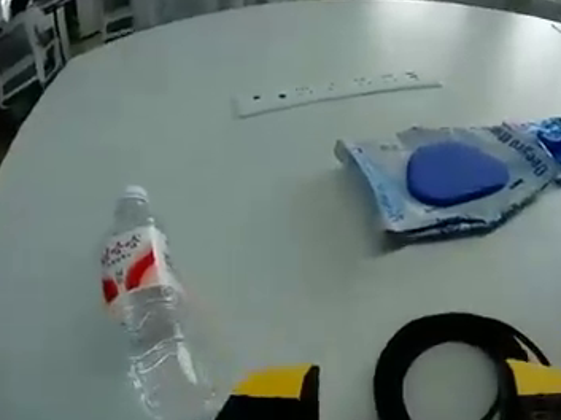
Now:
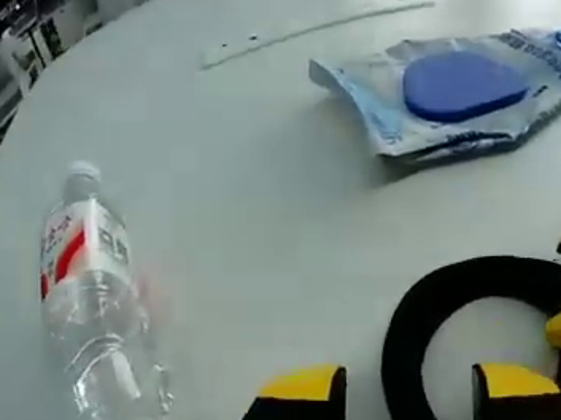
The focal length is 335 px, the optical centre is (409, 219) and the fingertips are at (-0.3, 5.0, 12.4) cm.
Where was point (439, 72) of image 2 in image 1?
[437, 161]
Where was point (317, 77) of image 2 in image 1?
[340, 154]
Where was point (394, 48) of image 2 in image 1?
[404, 133]
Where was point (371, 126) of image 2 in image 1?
[380, 206]
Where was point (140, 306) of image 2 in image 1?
[188, 314]
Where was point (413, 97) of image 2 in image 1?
[415, 183]
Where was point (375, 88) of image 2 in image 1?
[386, 170]
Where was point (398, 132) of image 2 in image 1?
[400, 212]
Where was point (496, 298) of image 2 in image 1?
[462, 344]
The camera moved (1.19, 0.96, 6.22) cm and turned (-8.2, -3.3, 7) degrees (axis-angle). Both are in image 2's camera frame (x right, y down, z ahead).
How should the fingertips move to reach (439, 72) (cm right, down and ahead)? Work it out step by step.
Match in image 1: (437, 161)
Lens distortion: too large to triangulate
Depth by eye ~ 24.0 cm
Right of the camera ~ 2.3 cm
Down from the camera ~ -11.3 cm
From the fingertips = (right, down, depth) - fingertips = (2.3, -11.3, 24.0) - (-0.3, 5.0, 12.4) = (2.6, -16.3, 11.6) cm
Between the fingers? no
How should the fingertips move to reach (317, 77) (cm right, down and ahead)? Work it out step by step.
Match in image 1: (340, 154)
Lens distortion: too large to triangulate
Depth by eye ~ 21.5 cm
Right of the camera ~ -6.5 cm
Down from the camera ~ -10.0 cm
From the fingertips = (right, down, depth) - fingertips = (-6.5, -10.0, 21.5) - (-0.3, 5.0, 12.4) = (-6.2, -15.0, 9.1) cm
Between the fingers? no
